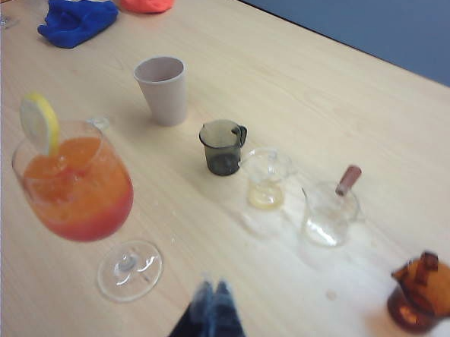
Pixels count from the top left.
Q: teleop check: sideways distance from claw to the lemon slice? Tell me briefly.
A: About 14.7 centimetres left, I think.
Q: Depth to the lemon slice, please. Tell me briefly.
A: 25.6 centimetres or so.
